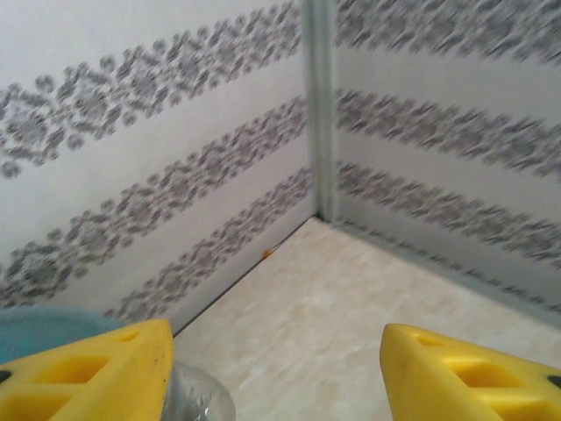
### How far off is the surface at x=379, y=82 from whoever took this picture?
~50.3 centimetres.

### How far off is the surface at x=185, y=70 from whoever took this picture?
~39.5 centimetres.

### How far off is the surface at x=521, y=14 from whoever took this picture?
~35.8 centimetres.

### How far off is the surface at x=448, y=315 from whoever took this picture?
~48.1 centimetres.

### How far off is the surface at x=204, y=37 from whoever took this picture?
~39.7 centimetres.

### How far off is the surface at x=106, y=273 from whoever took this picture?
~40.9 centimetres.

